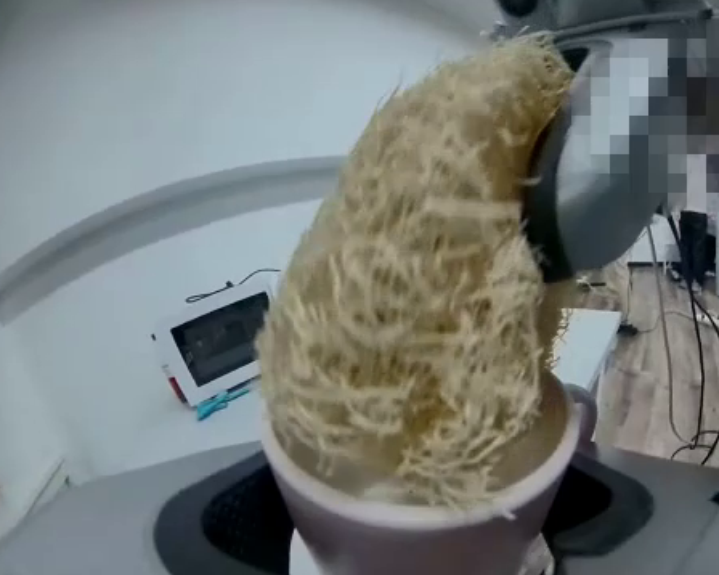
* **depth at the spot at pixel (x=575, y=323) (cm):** 34
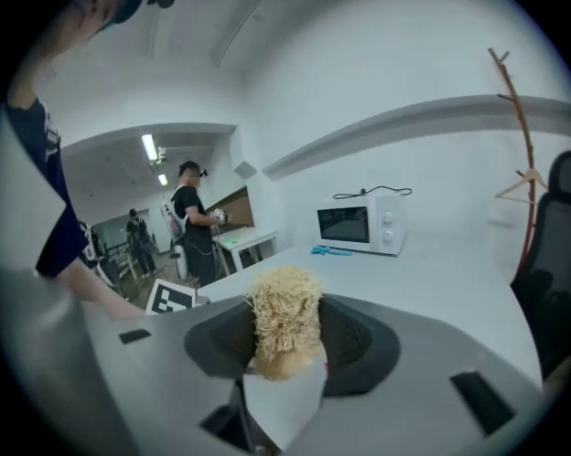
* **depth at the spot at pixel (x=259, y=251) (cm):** 210
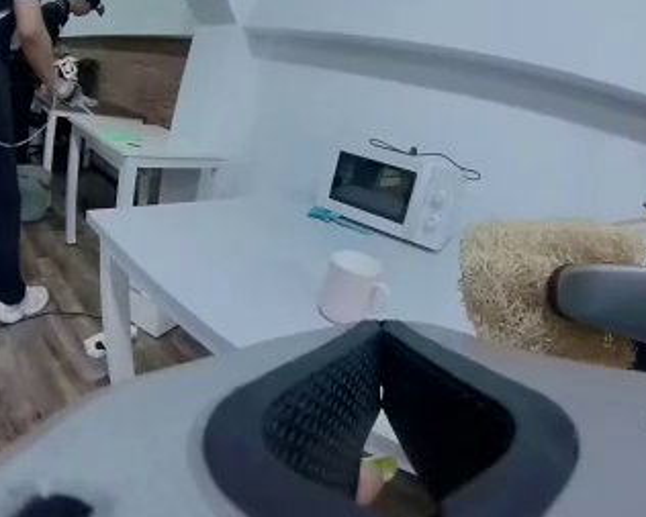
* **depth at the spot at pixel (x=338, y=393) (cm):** 10
